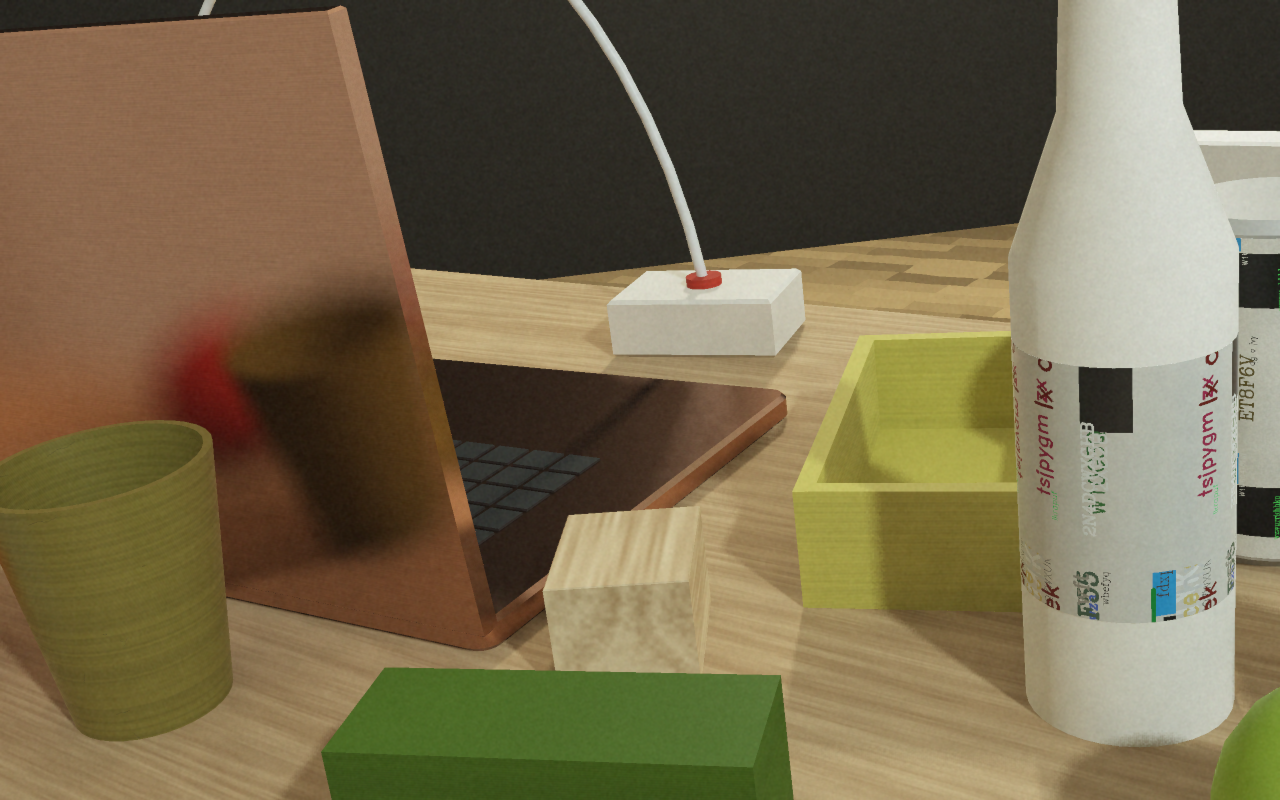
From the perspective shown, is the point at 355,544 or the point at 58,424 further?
the point at 58,424

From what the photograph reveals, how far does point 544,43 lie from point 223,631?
2976 mm

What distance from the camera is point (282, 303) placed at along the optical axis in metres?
0.510

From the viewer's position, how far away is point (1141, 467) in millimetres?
410

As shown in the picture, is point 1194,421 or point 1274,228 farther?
point 1274,228

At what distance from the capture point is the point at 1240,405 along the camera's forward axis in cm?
51.0

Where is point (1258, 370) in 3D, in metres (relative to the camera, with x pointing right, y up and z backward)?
(0.201, 0.010, -0.502)

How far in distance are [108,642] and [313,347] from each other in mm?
115

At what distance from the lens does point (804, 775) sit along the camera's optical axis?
17.59 inches

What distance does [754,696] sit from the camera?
1.279 ft

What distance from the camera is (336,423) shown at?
1.715 feet

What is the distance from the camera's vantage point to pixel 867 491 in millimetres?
519

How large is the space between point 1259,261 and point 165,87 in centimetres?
35.3

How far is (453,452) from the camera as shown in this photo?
0.509m

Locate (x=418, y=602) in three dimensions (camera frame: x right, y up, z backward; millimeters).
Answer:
(-78, -71, -543)

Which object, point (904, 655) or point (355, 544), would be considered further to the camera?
point (355, 544)

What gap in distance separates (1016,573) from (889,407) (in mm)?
170
